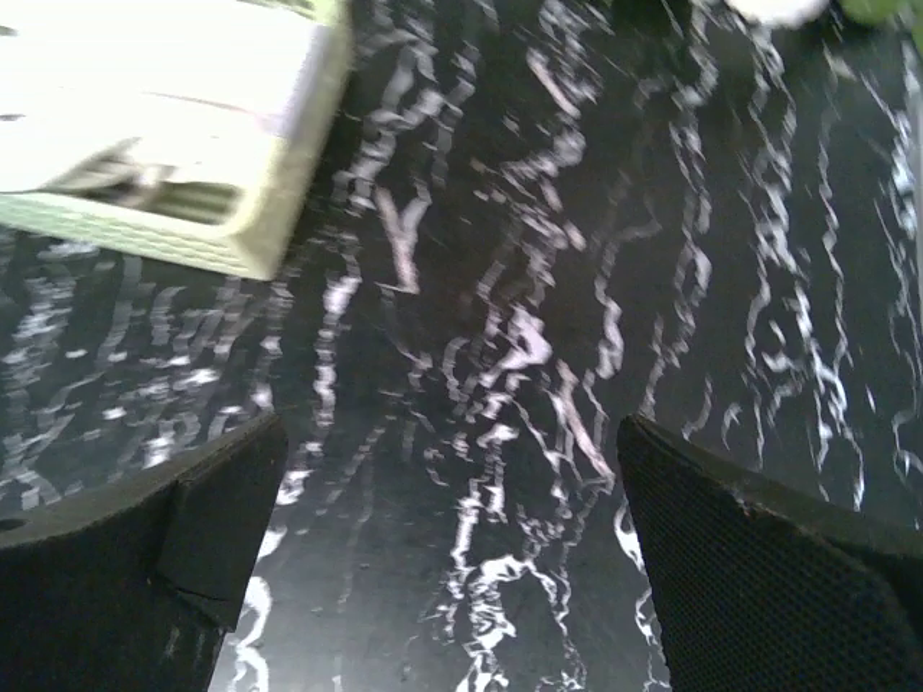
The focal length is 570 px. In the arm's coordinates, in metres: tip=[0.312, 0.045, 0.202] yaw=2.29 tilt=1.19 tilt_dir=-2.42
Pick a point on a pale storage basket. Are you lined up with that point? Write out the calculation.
Pale storage basket: pixel (178, 231)
Spot straight below the gripper: (456, 490)
Gap right in the picture: about -0.148 m
Gap up in the picture: about 0.126 m
Picture right, in the arm's axes = (cos(yaw), sin(yaw)) = (cos(2.29), sin(2.29)) = (-0.659, 0.752)
Picture up, in the arm's axes = (-sin(yaw), cos(yaw)) = (-0.752, -0.659)
Move = gap right * picture right + gap up * picture up = -0.148 * (-0.659, 0.752) + 0.126 * (-0.752, -0.659) = (0.003, -0.194) m
New position = tip + move = (0.312, 0.045) + (0.003, -0.194) = (0.315, -0.149) m
Length of the move = sqrt(0.003^2 + (-0.194)^2) = 0.194 m
Lined up (within 0.02 m)? 0.194 >= 0.02, so no
